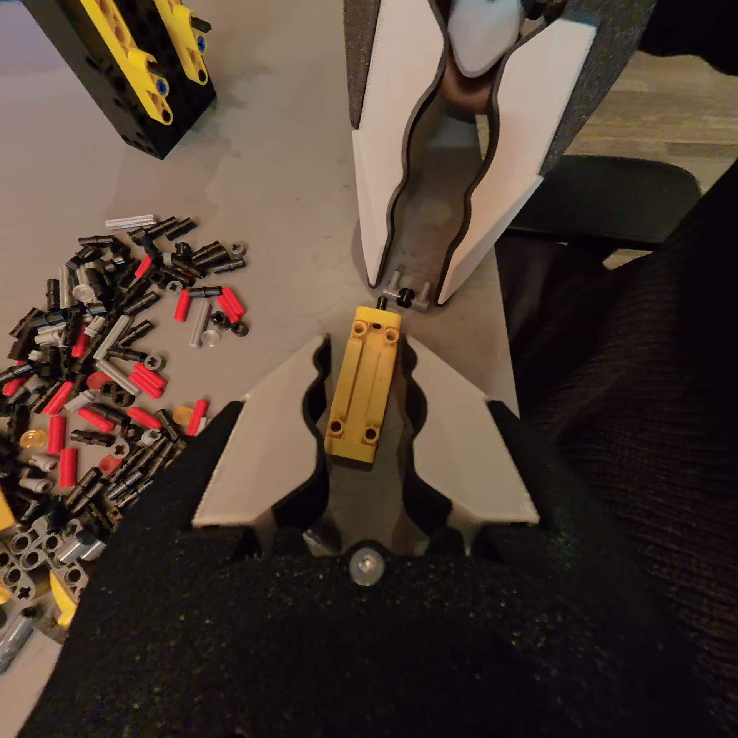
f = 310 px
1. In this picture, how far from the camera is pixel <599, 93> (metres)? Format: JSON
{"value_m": 0.106}
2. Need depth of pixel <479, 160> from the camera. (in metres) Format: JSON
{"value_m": 0.190}
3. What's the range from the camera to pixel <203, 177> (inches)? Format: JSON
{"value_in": 6.9}
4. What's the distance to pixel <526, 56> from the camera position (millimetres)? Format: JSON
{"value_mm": 105}
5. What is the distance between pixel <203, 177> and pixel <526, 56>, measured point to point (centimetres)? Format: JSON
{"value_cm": 16.3}
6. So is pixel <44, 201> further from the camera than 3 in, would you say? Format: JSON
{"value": true}
